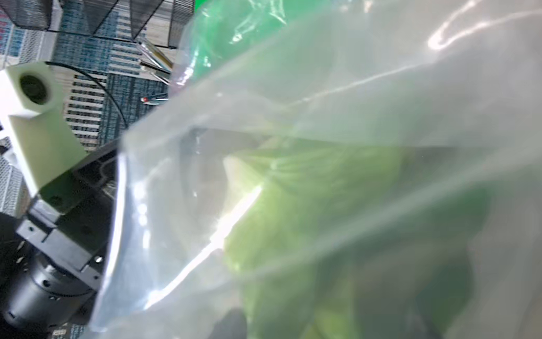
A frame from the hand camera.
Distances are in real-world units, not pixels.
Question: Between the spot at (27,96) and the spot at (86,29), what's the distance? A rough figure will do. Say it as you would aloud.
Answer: six hundred sixty-nine millimetres

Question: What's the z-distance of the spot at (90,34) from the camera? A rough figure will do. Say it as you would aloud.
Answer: eight hundred sixteen millimetres

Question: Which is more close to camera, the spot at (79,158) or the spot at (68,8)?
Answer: the spot at (79,158)

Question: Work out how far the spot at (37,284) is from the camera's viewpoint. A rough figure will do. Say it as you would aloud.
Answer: two hundred eighty-six millimetres

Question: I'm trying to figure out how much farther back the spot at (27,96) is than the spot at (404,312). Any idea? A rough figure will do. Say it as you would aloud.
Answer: one hundred forty-seven millimetres

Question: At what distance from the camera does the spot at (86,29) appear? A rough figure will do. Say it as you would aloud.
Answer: eight hundred twenty-five millimetres

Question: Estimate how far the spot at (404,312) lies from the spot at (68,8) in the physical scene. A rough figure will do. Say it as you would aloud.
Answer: nine hundred thirty-two millimetres

